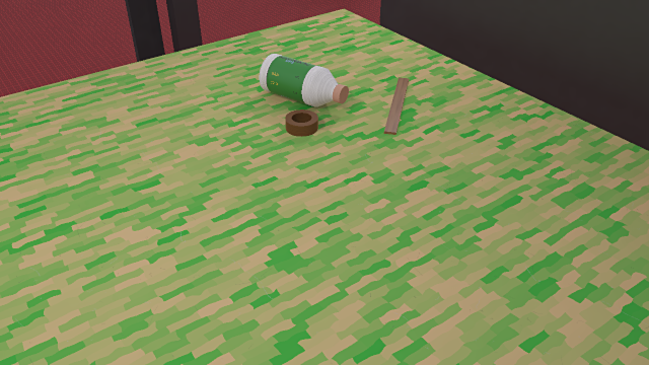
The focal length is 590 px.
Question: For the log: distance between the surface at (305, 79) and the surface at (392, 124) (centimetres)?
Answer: 16.0

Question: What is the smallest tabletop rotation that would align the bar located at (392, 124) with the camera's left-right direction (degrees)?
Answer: 78

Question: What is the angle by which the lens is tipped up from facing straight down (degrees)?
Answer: 54

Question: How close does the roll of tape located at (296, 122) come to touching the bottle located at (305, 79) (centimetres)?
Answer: 2.5

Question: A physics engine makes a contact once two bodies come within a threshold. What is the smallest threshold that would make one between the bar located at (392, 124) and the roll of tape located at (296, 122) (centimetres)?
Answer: 10.5

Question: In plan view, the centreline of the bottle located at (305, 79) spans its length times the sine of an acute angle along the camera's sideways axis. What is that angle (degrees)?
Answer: 56

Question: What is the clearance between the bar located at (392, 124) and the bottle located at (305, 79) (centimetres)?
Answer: 7.3

